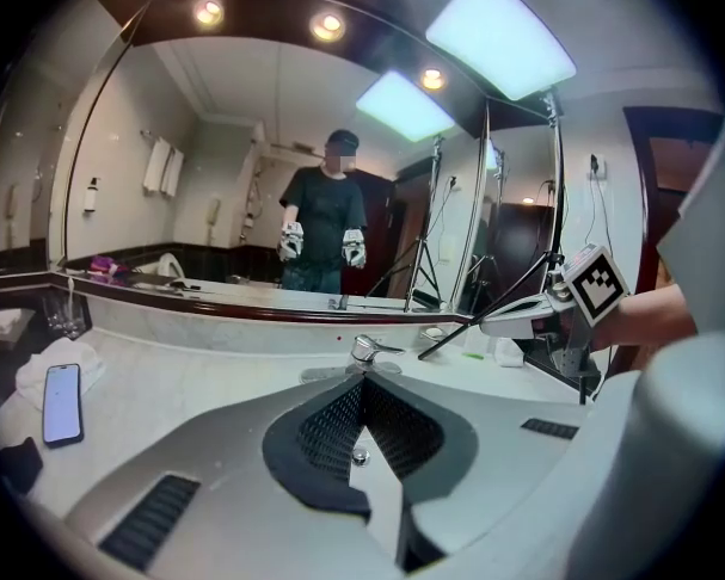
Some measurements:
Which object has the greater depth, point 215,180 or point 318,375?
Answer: Point 215,180
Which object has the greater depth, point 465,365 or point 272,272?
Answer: Point 272,272
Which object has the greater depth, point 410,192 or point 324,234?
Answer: Point 410,192
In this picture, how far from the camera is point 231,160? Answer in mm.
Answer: 1166 millimetres
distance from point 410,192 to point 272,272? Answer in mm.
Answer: 1805 millimetres
